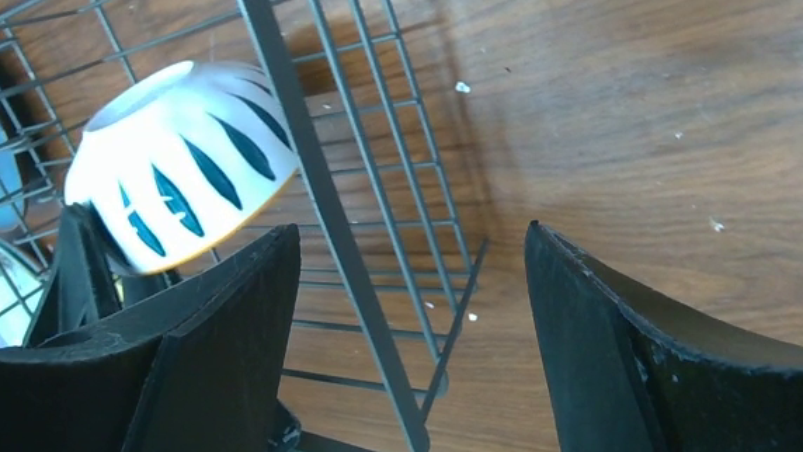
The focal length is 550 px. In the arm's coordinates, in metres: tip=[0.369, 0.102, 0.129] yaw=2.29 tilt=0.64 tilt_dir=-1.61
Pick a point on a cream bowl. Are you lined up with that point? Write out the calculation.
Cream bowl: at (187, 155)
Going straight down, the gripper lands at: (539, 100)
Offset right in the picture ≈ -0.100 m
Offset up in the picture ≈ -0.005 m
Picture right, in the arm's axes = (cos(yaw), sin(yaw)) = (cos(2.29), sin(2.29)) = (-0.659, 0.752)
Picture up, in the arm's axes = (-sin(yaw), cos(yaw)) = (-0.752, -0.659)
Move = offset right * picture right + offset up * picture up = -0.100 * (-0.659, 0.752) + (-0.005) * (-0.752, -0.659) = (0.070, -0.072) m
Target = tip + move = (0.369, 0.102) + (0.070, -0.072) = (0.439, 0.030) m
Distance to move = sqrt(0.070^2 + (-0.072)^2) = 0.100 m
Lined up (within 0.02 m)? 0.100 >= 0.02, so no
